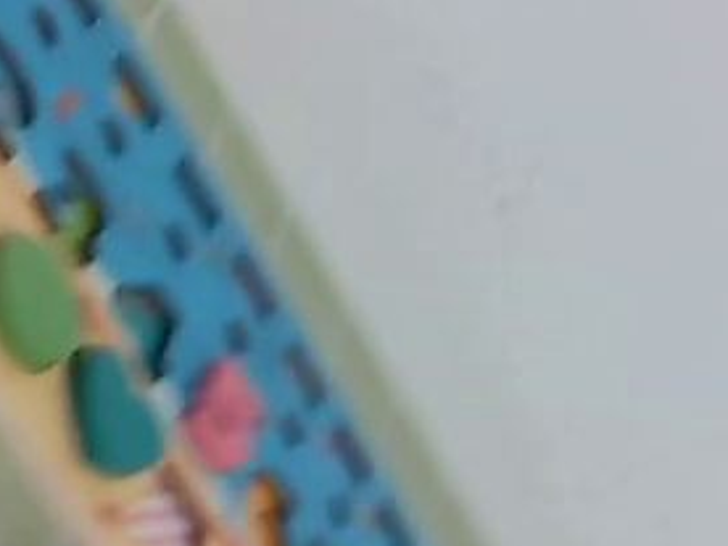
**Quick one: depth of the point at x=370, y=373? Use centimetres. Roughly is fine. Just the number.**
67

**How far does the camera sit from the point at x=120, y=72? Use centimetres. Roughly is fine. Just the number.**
53

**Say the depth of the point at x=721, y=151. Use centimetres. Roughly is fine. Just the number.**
63

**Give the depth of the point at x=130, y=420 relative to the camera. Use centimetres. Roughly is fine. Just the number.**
44

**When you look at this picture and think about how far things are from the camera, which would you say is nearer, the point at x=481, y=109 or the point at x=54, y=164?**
point at x=54, y=164

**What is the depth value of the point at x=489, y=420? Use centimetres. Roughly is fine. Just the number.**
70

